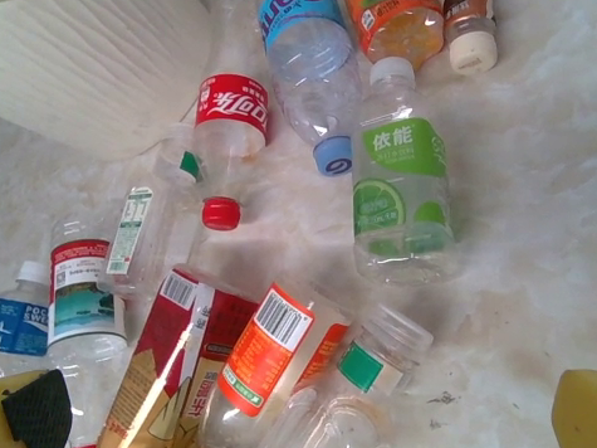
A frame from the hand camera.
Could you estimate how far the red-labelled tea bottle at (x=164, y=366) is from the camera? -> Estimated at 33.6 centimeters.
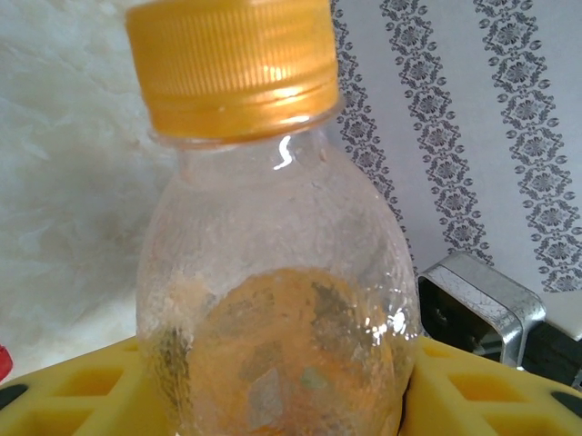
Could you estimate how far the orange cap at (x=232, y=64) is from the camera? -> Estimated at 6.7 centimeters.
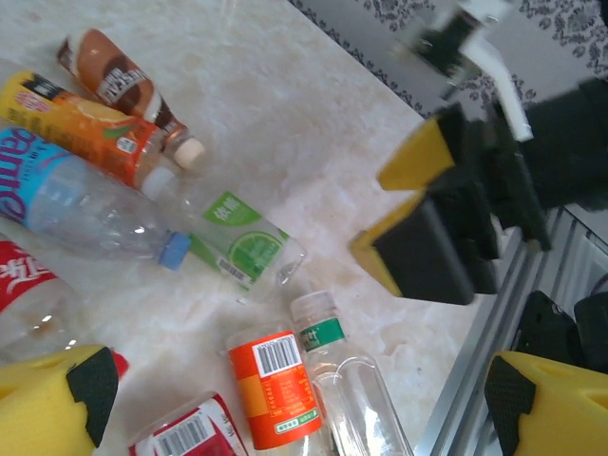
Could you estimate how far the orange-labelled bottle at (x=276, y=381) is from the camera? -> Estimated at 27.6 centimeters.
